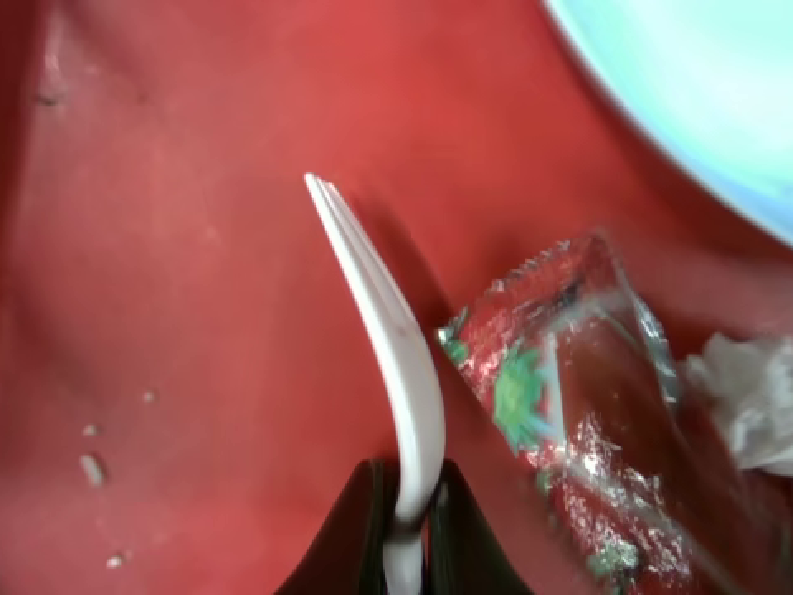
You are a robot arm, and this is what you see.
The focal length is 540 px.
The white fork: lateral and vertical shift needed to align the TCP?
[A] left by 0.2cm; up by 2.4cm
[B] left by 0.2cm; down by 2.4cm

A

Along the approach axis only, how far from the fingertips to the white fork?

1.0cm

From the wrist camera, does the crinkled red wrapper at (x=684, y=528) show up left or right of the gripper?
[A] right
[B] left

A

